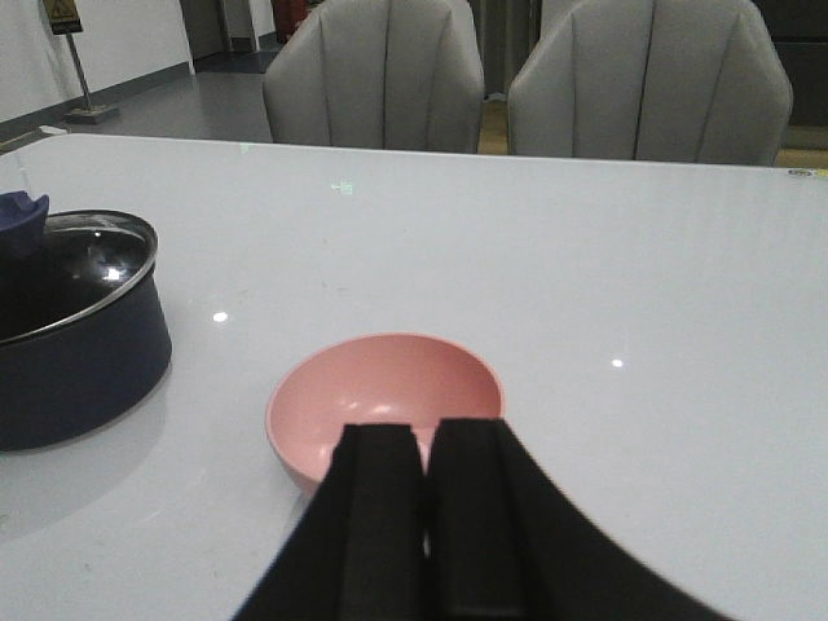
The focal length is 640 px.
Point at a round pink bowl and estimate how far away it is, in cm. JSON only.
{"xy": [415, 381], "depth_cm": 42.6}
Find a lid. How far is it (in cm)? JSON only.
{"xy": [93, 255], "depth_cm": 51.4}
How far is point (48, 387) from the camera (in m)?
0.40
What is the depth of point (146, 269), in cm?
44.0
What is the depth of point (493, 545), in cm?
8.3
